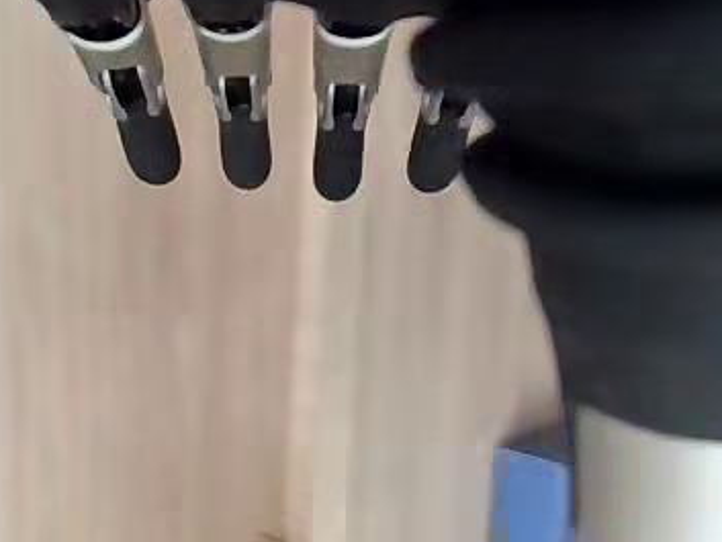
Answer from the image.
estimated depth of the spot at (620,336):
7.2 centimeters
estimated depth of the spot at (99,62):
12.3 centimeters
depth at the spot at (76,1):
9.6 centimeters
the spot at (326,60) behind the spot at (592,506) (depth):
5.9 centimeters
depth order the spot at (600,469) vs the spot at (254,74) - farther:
the spot at (254,74)
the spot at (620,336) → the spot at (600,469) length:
2.1 centimeters
